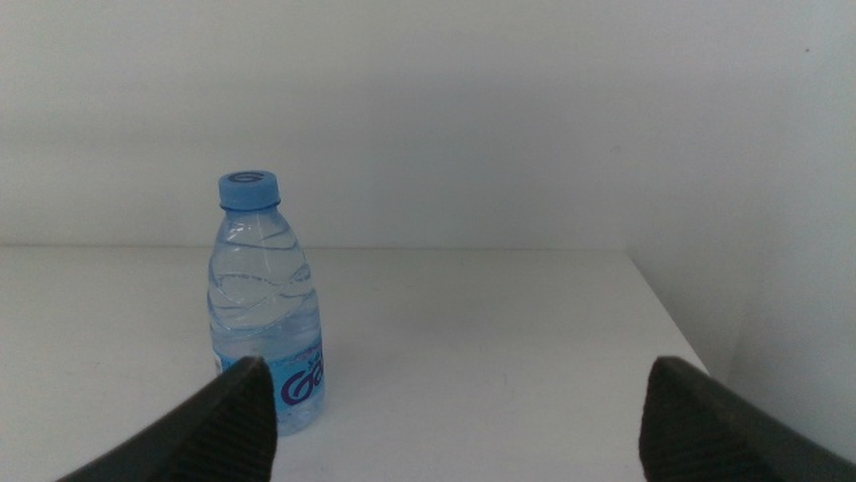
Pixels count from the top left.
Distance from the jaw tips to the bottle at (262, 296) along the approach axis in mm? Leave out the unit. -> 210
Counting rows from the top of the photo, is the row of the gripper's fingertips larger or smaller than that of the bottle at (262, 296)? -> larger
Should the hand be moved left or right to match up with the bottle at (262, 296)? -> left
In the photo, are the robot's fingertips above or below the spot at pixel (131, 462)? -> above
